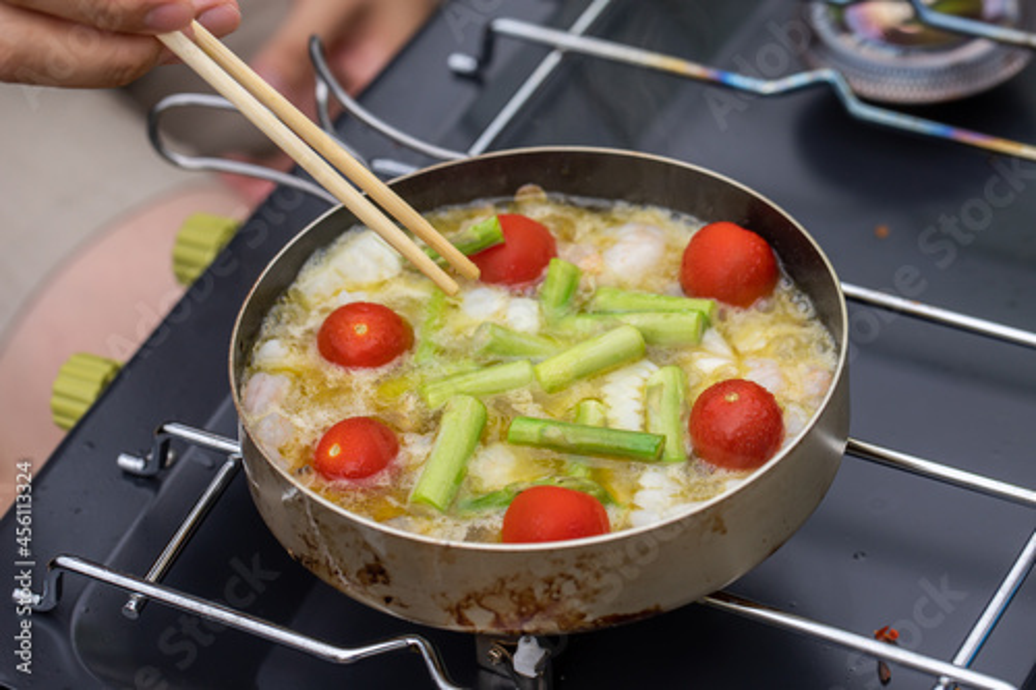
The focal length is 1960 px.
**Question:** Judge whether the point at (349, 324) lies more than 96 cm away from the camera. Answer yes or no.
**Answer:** no

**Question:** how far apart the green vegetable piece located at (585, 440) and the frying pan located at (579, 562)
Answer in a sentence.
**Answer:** The green vegetable piece located at (585, 440) and the frying pan located at (579, 562) sit about 5.4 cm from each other.

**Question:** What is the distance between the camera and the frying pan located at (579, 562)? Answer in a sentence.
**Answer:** The depth of the frying pan located at (579, 562) is 49.0 cm.

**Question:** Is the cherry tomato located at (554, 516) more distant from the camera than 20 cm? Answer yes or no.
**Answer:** yes

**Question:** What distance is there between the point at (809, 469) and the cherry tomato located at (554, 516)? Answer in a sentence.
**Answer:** The real-world distance between the point at (809, 469) and the cherry tomato located at (554, 516) is approximately 7.1 cm.

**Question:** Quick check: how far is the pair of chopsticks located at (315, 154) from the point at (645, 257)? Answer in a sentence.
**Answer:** In the real scene, the pair of chopsticks located at (315, 154) and the point at (645, 257) are separated by 11.7 cm, point to point.

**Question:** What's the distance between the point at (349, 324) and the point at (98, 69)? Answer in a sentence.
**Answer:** In the real scene, the point at (349, 324) and the point at (98, 69) are separated by 10.2 cm, point to point.

